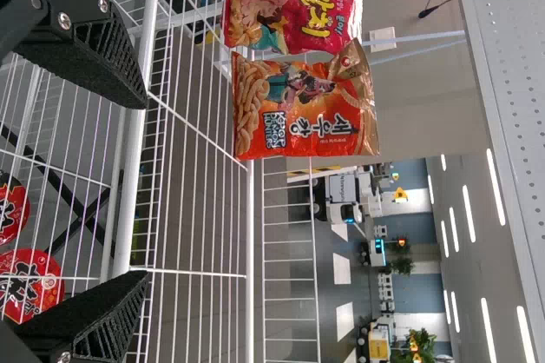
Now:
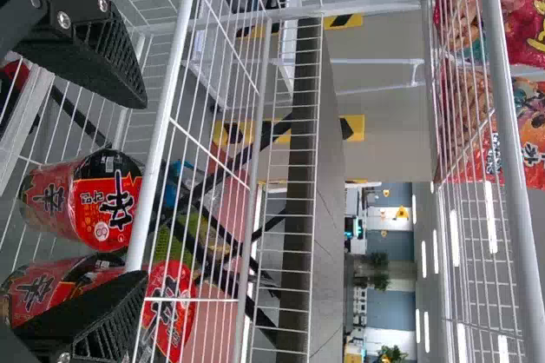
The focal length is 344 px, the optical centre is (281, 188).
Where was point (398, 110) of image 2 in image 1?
[402, 86]
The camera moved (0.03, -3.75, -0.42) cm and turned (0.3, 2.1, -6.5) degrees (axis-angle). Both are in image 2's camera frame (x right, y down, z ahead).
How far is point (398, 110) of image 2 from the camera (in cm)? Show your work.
Same point in image 1: (402, 86)
Lens distortion: small
Without the rotation = (402, 86) rotated by (-0.3, -2.1, 6.5) degrees = (398, 103)
Parallax in y = 103 - 110 = -7 px, too small to triangulate
Estimated depth ≈ 159.2 cm
